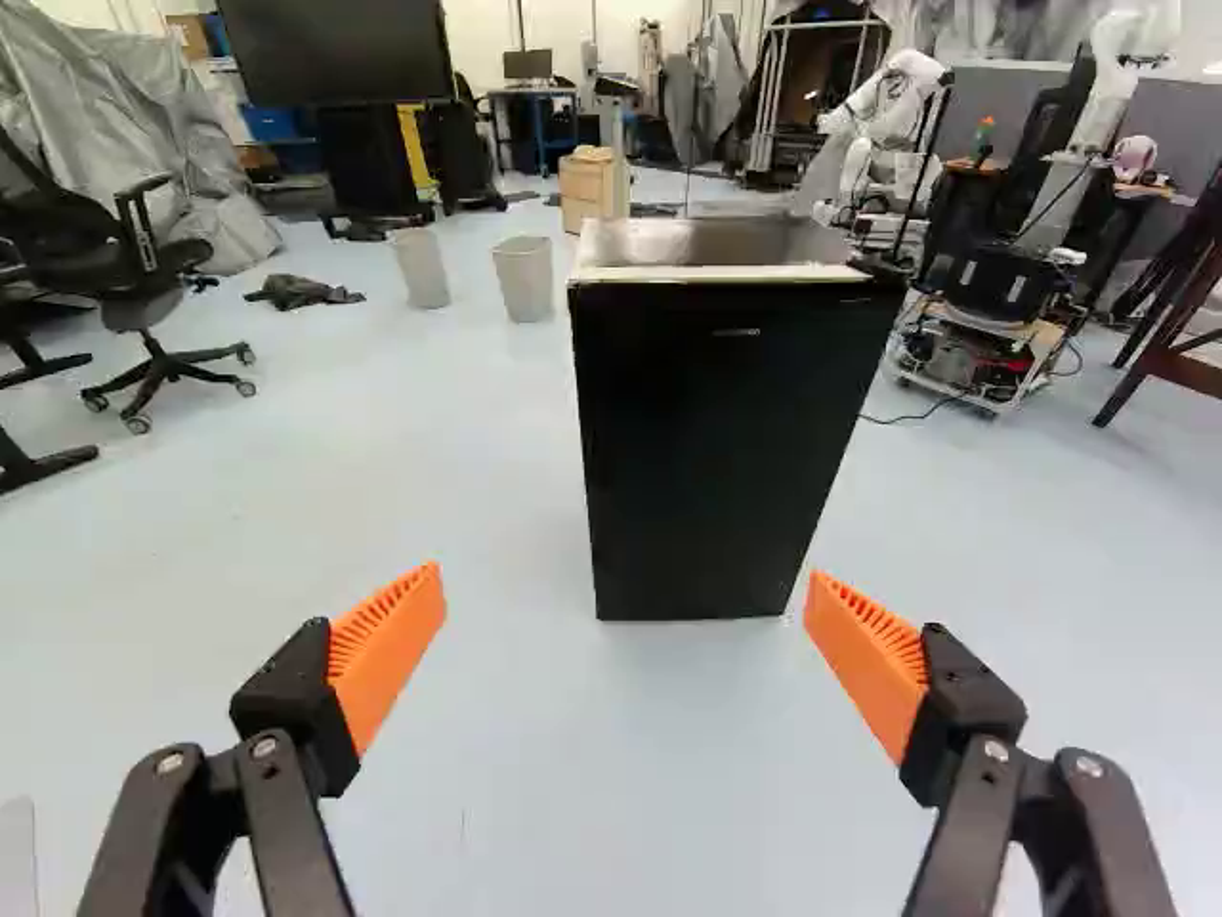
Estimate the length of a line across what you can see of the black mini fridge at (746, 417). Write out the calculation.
Actual size ~ 44.8 cm
Edge pixels: (581, 421), (856, 415)
Size in pixels = sqrt((856 - 581)**2 + (421 - 415)**2) = 275 px
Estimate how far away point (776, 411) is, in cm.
73.5
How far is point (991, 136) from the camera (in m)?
2.61
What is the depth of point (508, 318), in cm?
255.3
